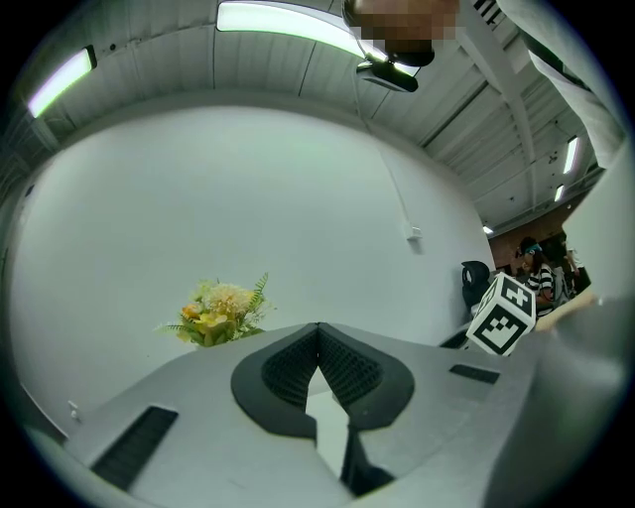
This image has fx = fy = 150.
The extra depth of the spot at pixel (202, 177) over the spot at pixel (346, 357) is 38.9cm.
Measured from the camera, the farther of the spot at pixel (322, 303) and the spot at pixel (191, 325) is the spot at pixel (322, 303).
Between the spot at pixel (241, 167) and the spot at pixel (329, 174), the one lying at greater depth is the spot at pixel (329, 174).
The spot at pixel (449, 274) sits 75.4cm from the camera.
